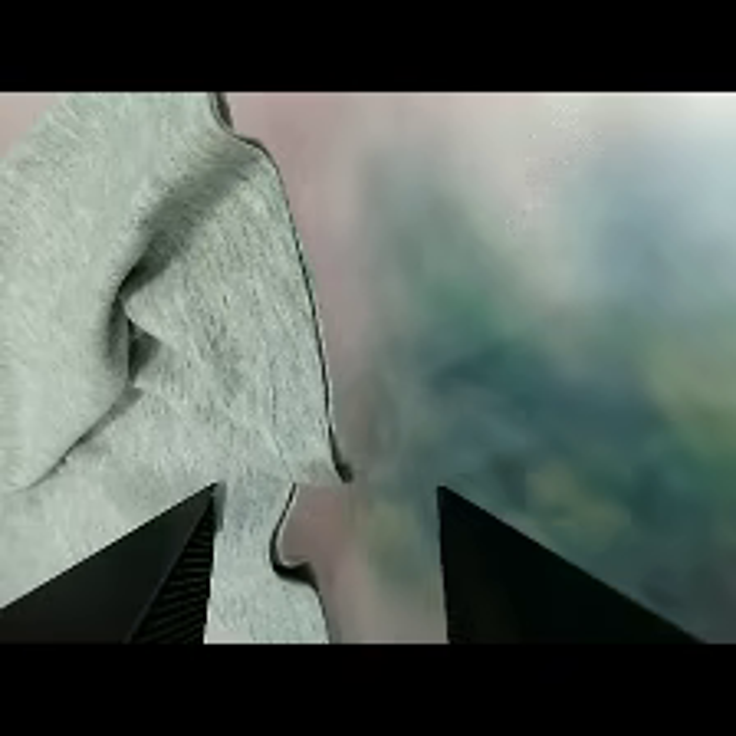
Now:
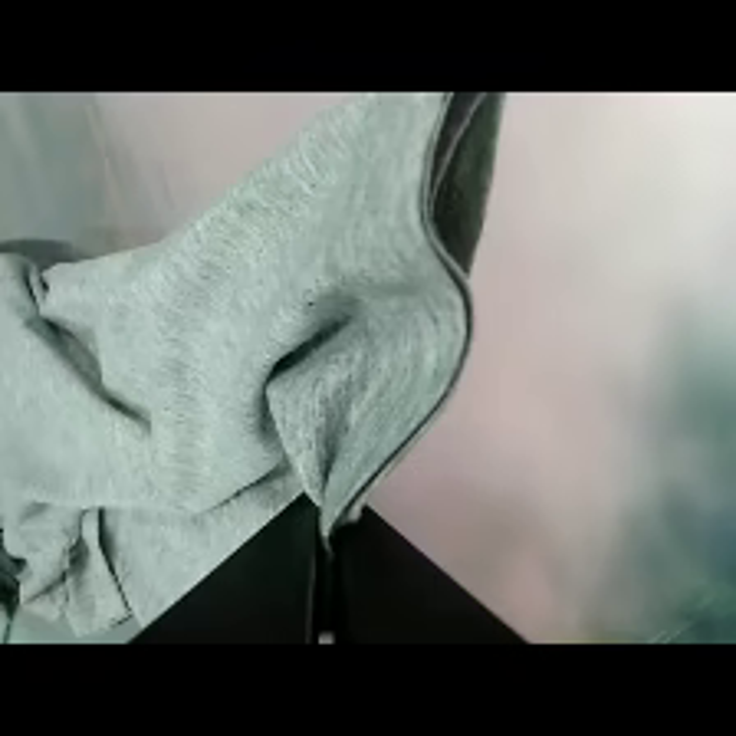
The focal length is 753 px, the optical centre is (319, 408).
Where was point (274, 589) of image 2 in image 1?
on the gripper
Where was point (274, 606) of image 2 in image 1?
on the gripper
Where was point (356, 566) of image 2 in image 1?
on the gripper
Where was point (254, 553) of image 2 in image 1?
on the gripper
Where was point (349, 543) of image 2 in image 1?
on the gripper
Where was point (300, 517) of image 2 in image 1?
on the gripper
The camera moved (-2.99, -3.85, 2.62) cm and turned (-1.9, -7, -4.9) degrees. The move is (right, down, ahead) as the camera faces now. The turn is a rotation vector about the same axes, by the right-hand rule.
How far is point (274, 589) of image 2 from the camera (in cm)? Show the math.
Same point in image 1: it moves with the camera, so can't triangulate
Depth: about 11.4 cm
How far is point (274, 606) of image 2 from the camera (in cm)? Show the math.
Same point in image 1: it moves with the camera, so can't triangulate
Depth: about 10.9 cm
